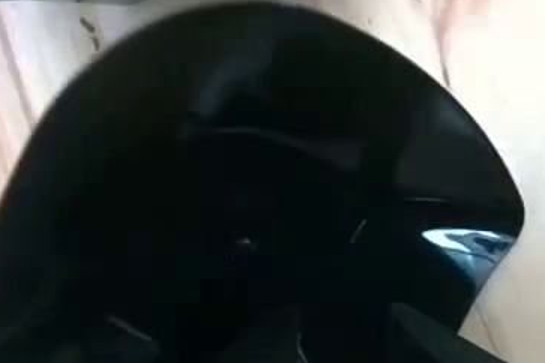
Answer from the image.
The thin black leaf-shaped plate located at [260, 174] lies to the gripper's left.
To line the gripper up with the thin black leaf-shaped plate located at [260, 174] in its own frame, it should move 1.9 cm left and 3.0 cm up.
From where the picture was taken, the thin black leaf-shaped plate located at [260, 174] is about 11.3 cm away.
